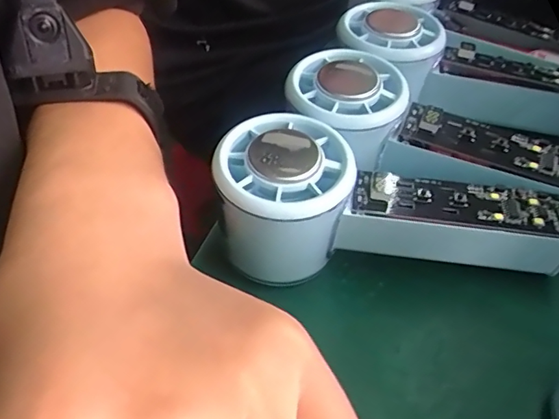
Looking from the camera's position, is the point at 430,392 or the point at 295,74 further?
the point at 295,74

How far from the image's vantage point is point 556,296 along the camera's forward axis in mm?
225

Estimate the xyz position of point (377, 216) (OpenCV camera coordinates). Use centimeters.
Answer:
(4.1, 0.3, 21.3)

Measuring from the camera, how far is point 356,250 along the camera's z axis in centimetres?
23.1

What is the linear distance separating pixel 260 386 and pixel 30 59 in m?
0.162

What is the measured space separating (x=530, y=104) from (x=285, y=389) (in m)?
0.248

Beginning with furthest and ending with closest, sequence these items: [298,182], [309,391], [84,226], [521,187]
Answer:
[521,187]
[298,182]
[84,226]
[309,391]

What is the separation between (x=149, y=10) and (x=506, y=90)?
240 mm

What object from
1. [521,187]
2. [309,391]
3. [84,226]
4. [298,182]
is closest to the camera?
[309,391]

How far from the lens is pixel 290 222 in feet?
0.632

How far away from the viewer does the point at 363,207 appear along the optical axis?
21.4cm

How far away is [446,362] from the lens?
0.214 m

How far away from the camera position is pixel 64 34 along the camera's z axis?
20.2 centimetres

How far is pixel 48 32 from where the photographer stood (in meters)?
0.199

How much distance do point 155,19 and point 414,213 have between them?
259mm

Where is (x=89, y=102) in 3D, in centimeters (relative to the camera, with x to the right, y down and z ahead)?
(-8.5, -4.8, 22.6)

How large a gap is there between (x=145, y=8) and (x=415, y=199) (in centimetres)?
24.2

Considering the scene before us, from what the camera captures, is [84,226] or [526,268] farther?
[526,268]

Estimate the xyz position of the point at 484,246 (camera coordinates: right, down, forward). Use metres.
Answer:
(0.088, 0.016, 0.220)

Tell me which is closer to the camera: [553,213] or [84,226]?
[84,226]

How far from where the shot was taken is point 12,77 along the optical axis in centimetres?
20.3

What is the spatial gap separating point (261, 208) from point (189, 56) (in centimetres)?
47.8

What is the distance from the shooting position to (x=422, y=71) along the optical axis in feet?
0.927
